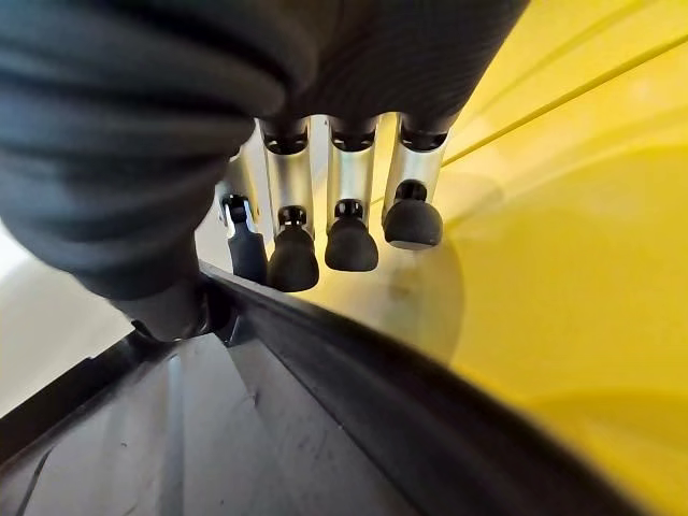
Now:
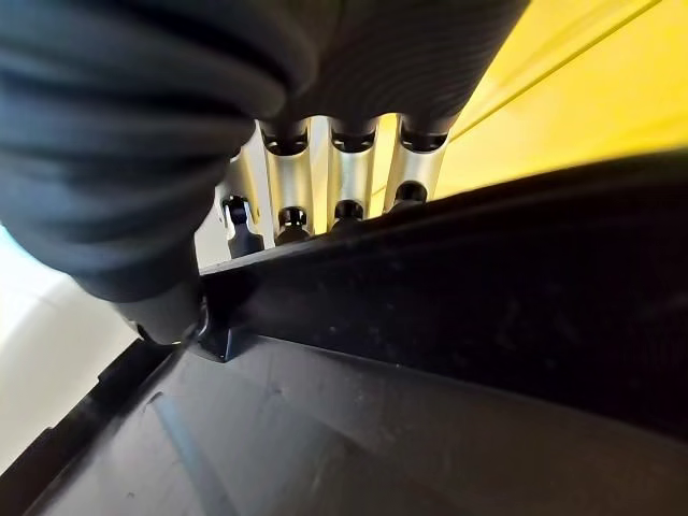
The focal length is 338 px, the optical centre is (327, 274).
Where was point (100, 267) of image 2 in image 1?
on the gripper
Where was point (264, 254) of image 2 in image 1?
on the gripper
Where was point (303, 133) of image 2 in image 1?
on the gripper
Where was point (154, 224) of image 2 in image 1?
on the gripper
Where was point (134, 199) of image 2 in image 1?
on the gripper
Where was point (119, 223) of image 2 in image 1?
on the gripper
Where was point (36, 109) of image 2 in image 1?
on the gripper
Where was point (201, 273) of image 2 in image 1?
on the gripper
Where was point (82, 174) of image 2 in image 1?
on the gripper
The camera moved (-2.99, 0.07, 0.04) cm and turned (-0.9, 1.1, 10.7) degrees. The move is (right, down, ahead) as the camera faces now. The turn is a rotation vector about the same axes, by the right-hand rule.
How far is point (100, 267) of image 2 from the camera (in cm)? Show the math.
Match in image 1: it moves with the camera, so can't triangulate
Estimated depth: about 6.5 cm
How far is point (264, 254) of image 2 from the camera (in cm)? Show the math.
Match in image 1: it moves with the camera, so can't triangulate
Estimated depth: about 8.1 cm
